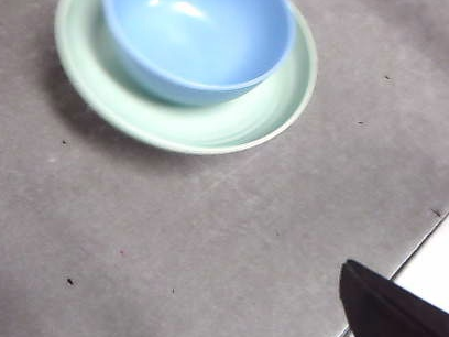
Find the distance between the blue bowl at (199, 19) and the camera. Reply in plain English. The depth is 44.6 cm.
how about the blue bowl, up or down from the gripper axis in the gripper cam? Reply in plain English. Up.
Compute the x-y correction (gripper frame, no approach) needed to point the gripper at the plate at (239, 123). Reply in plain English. The gripper should go 6.6 cm right and 4.7 cm down.
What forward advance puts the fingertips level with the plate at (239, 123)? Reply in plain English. 28.8 cm or so.
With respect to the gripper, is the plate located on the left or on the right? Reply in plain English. Right, that's it.
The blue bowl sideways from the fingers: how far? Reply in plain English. Looks like 3.6 cm right.
